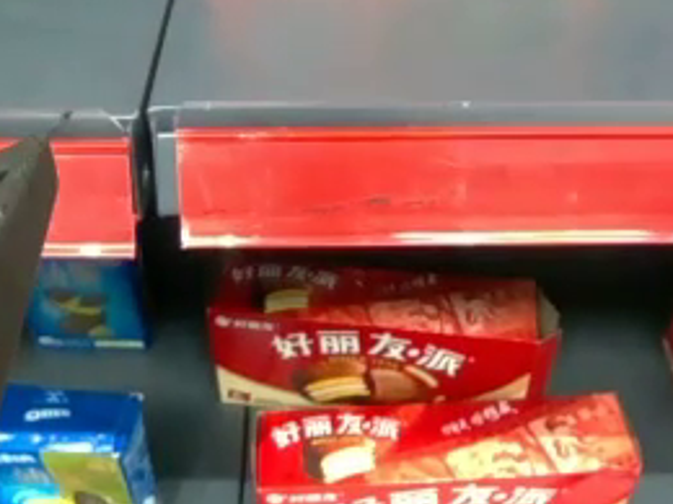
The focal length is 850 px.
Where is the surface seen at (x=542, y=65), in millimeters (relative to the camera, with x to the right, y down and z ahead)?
(65, -59, 264)

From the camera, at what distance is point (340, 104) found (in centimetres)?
24.7

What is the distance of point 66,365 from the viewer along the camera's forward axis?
0.625 metres

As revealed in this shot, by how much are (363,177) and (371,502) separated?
285 mm

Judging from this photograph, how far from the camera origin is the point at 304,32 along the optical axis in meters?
0.277

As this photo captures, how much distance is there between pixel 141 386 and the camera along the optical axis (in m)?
0.616

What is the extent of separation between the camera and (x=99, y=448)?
46.1 cm

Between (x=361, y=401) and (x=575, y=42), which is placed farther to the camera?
(x=361, y=401)

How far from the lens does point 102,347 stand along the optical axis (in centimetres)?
63.8

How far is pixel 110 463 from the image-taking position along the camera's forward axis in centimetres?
46.8

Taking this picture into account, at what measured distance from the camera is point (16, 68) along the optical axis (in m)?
0.265

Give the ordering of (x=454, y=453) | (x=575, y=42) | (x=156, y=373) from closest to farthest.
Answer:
1. (x=575, y=42)
2. (x=454, y=453)
3. (x=156, y=373)

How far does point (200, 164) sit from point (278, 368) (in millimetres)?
346

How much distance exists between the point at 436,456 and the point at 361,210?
262 millimetres

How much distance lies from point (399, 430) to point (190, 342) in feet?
0.698

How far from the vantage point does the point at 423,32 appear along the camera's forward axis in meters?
0.277

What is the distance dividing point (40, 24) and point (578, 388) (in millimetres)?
469

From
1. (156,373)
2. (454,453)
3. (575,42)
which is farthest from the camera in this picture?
(156,373)

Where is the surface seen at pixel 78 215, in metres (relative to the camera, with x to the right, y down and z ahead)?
(-0.079, -0.011, 0.255)

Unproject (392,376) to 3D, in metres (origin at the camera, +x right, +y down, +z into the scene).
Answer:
(0.036, 0.082, 0.565)

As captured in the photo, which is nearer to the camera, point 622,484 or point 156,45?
point 156,45

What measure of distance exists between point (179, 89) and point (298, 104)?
0.038 metres
